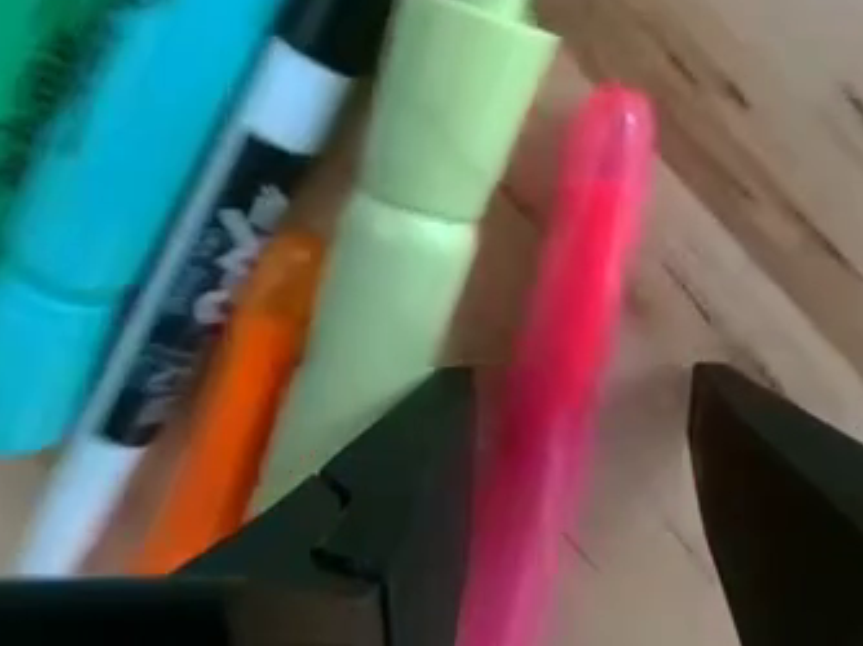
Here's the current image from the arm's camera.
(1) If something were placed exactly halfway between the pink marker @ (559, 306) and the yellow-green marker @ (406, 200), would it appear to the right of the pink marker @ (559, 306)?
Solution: no
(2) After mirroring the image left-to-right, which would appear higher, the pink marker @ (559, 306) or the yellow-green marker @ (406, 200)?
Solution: the yellow-green marker
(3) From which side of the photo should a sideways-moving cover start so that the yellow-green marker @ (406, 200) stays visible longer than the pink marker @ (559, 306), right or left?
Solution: right
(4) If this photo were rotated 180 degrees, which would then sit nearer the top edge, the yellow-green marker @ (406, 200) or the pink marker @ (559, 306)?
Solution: the pink marker
